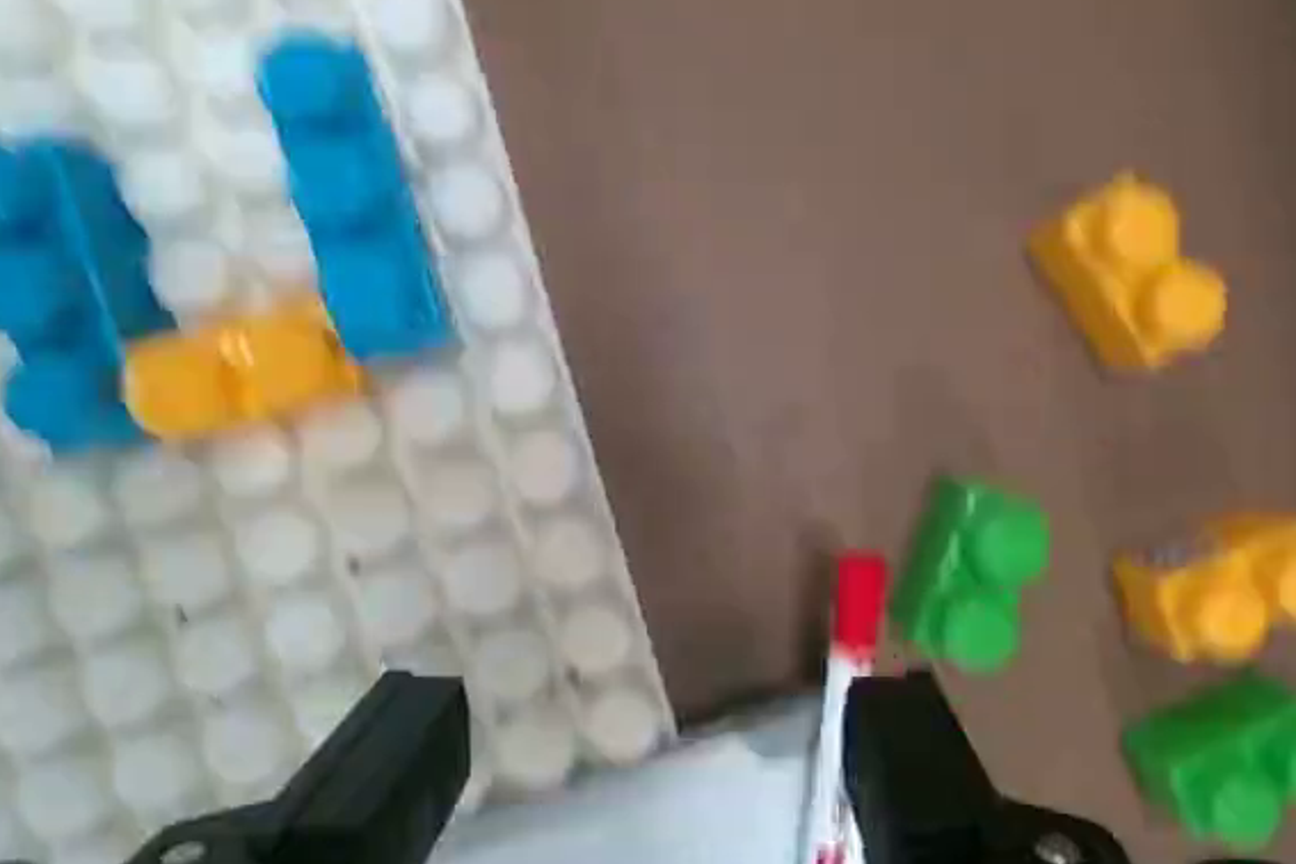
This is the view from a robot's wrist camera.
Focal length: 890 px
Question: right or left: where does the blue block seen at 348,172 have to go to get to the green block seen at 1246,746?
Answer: right

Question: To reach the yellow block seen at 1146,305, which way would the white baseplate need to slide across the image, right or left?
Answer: right

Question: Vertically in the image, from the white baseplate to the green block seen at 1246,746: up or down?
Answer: down

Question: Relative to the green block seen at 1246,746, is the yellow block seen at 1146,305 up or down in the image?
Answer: up

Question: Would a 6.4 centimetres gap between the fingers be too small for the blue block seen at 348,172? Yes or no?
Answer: no

